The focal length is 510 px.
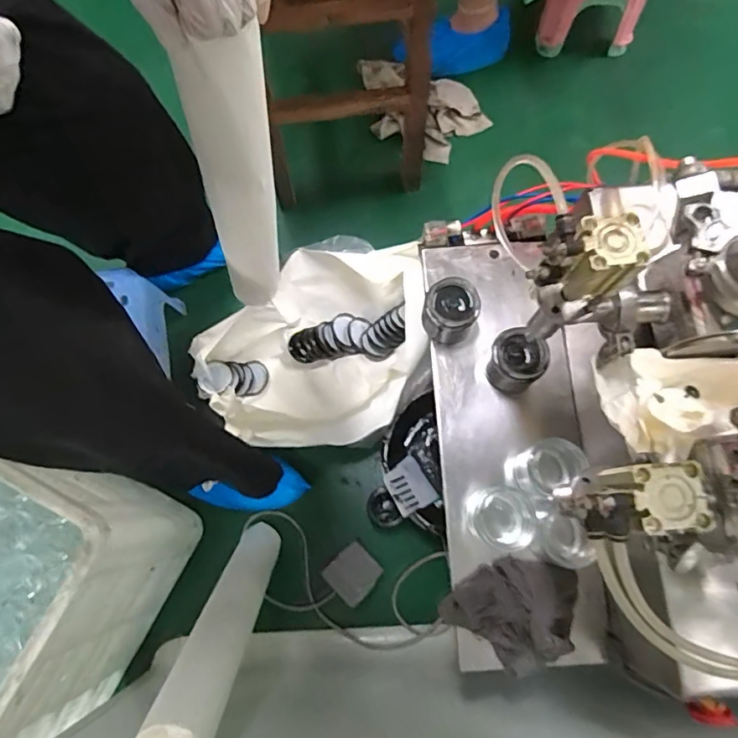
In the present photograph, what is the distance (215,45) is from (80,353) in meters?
0.331

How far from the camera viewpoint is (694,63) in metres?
1.623

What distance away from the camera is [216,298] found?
1.039 metres

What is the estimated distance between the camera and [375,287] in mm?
965

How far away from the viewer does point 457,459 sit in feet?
2.071

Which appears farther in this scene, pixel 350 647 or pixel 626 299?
pixel 350 647

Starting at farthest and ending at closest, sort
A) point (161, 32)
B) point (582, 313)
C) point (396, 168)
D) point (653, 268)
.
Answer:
point (396, 168), point (653, 268), point (582, 313), point (161, 32)

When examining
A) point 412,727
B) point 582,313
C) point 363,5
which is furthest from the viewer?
point 412,727

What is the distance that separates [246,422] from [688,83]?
69.23 inches

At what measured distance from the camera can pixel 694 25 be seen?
1.634m

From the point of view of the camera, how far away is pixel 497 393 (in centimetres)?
64.6

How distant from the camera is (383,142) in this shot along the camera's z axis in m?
1.097

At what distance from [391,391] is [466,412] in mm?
247

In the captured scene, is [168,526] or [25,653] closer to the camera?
[25,653]

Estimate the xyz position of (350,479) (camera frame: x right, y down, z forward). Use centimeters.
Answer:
(-3.4, 19.8, 92.4)

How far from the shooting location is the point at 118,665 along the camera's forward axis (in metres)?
0.819

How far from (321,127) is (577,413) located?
30.48 inches

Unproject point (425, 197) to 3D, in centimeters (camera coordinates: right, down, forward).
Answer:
(12.0, -36.2, 108.8)

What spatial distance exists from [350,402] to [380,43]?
2.707 feet

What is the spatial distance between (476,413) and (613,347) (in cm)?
21.1

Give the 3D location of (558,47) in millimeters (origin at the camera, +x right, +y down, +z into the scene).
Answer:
(420, -713, 1142)

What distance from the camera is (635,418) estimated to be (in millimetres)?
455

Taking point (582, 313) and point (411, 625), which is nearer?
point (582, 313)
